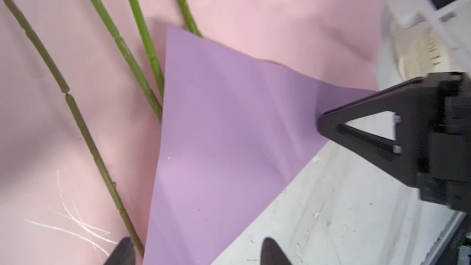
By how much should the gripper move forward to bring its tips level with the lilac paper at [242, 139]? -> approximately 0.120 m
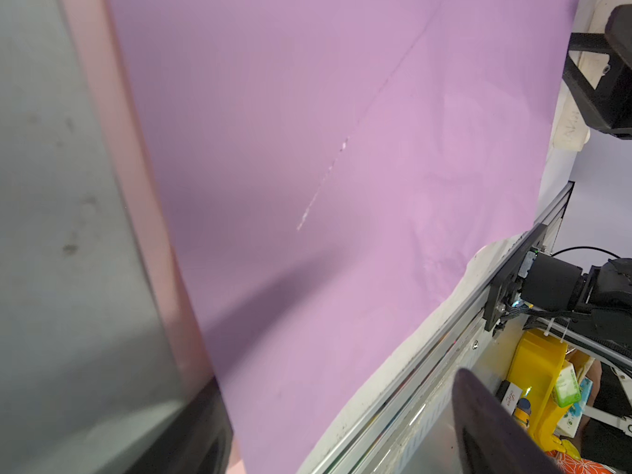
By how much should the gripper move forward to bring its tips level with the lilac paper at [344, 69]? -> approximately 0.032 m
